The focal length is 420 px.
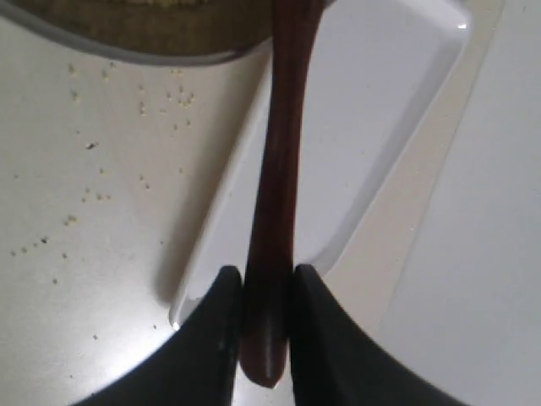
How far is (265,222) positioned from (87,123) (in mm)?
97

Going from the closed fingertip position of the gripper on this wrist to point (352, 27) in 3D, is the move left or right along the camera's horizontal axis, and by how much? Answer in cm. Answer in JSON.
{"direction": "right", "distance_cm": 4.7}

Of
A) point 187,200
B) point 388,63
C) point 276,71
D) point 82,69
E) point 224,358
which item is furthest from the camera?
point 388,63

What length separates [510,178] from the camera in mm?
422

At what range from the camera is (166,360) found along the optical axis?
7.2 centimetres

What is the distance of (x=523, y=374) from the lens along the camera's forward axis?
20.93 inches

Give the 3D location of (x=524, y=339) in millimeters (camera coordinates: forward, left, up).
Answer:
(505, -307, -185)

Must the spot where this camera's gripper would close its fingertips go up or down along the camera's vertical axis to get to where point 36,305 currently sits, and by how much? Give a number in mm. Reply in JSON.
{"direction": "down", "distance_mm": 25}

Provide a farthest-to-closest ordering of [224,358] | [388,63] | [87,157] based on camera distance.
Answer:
1. [388,63]
2. [87,157]
3. [224,358]

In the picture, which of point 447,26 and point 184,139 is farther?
point 447,26

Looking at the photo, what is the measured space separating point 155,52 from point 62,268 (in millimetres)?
136

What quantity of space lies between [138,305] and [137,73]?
0.146 meters

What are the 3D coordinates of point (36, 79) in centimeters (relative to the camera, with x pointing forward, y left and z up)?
(14.2, 7.8, 3.6)

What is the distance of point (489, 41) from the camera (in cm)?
37.2

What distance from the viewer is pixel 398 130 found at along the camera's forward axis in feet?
1.132

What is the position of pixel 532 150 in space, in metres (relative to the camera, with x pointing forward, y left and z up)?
(0.390, -0.244, 0.032)

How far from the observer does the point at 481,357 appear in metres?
0.587

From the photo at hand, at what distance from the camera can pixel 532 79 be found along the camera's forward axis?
36.0 cm

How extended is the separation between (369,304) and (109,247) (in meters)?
0.498

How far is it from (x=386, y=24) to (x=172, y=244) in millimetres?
183

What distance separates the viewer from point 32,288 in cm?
19.1

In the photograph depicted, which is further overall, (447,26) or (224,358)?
(447,26)

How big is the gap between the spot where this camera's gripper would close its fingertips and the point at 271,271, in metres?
0.018

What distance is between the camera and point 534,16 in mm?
335

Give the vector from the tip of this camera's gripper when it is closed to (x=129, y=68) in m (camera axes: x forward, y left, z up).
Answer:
(0.041, 0.053, 0.077)

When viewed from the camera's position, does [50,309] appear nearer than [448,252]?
Yes

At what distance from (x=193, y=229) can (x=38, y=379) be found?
0.115 m
